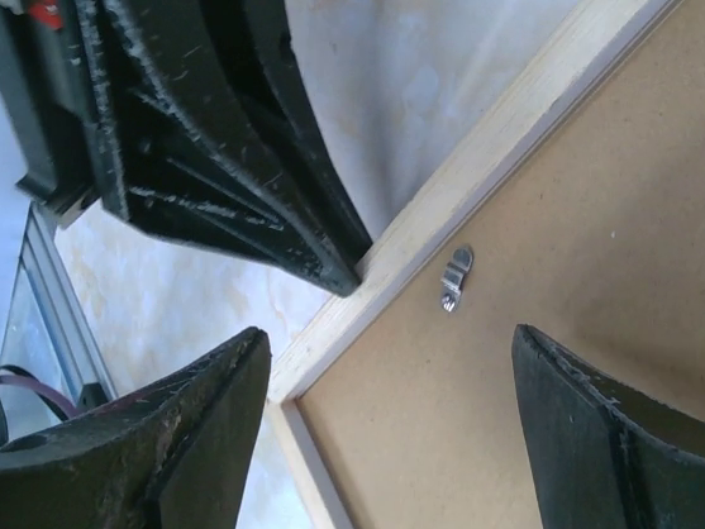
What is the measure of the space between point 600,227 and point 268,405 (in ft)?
0.521

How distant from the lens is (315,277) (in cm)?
19.3

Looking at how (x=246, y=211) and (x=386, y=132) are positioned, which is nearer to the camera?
(x=246, y=211)

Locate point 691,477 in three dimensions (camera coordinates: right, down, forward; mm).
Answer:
(38, 24, 57)

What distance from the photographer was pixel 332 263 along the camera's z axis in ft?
0.608

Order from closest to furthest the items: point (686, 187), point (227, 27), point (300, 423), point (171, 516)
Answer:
point (171, 516) < point (686, 187) < point (227, 27) < point (300, 423)

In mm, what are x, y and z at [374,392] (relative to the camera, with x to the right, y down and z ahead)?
(8, 48, 207)

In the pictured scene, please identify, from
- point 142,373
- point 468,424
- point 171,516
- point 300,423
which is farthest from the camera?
point 142,373

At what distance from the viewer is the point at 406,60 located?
202 mm

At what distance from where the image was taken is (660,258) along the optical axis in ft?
0.445

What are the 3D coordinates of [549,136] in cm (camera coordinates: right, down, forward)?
(5.7, -3.7, 15.2)

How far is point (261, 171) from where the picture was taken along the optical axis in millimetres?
162

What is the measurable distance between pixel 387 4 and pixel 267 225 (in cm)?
10.0

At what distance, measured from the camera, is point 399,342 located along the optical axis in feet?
0.645

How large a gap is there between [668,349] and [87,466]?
131 mm

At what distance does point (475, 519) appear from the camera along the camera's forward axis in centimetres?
17.5

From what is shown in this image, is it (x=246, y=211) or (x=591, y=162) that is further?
(x=246, y=211)

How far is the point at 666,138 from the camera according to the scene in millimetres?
133

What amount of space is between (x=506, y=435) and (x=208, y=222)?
12.0 cm

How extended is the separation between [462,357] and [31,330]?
1.713 ft

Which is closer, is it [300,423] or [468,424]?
[468,424]

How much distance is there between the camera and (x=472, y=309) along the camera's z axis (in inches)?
6.82
